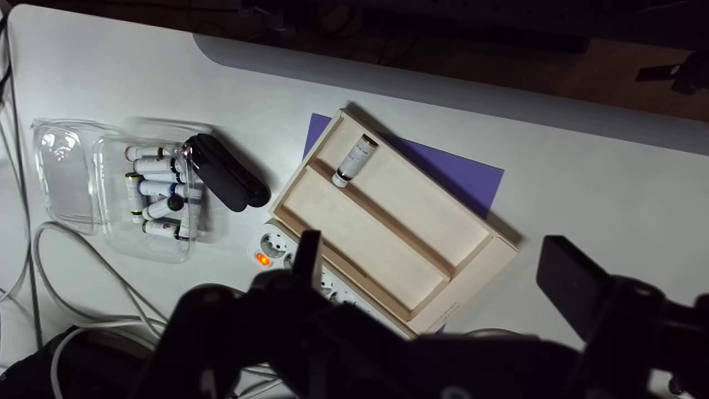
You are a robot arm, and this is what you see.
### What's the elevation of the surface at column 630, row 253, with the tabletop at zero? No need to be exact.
Its height is 0 millimeters.

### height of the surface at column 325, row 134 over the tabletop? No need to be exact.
It's 16 millimeters up.

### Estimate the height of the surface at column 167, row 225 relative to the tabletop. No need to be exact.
It's 16 millimeters up.

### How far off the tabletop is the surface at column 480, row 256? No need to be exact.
Its height is 22 millimeters.

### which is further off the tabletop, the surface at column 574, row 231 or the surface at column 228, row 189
It's the surface at column 228, row 189.

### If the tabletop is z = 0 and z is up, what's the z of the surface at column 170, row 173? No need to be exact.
Its height is 28 millimeters.

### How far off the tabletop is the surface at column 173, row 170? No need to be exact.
It's 28 millimeters up.

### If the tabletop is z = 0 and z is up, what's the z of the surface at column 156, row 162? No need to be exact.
It's 33 millimeters up.

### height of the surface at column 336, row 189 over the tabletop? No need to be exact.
Its height is 19 millimeters.

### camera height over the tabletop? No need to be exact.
The camera is at 520 millimeters.

